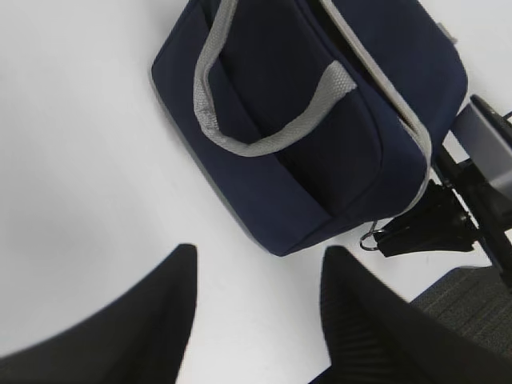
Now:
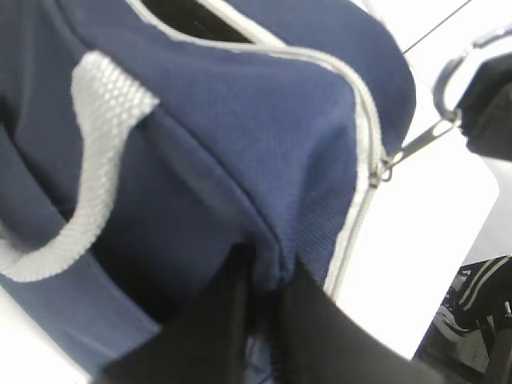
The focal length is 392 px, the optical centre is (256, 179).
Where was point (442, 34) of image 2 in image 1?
out of view
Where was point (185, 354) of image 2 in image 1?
on the gripper
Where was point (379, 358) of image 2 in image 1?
on the gripper
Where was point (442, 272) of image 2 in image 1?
out of view
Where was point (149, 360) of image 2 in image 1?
on the gripper
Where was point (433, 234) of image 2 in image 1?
out of view
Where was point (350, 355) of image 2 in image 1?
on the gripper
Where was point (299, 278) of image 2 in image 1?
on the gripper
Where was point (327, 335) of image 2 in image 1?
on the gripper
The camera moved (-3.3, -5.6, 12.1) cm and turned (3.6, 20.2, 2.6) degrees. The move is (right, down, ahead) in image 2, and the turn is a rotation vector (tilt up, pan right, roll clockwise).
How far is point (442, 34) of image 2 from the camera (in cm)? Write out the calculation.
In image 1: out of view, so can't triangulate
Depth by eye ≈ 64.2 cm
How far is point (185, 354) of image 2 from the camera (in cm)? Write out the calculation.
In image 1: it moves with the camera, so can't triangulate
Depth by eye ≈ 6.2 cm
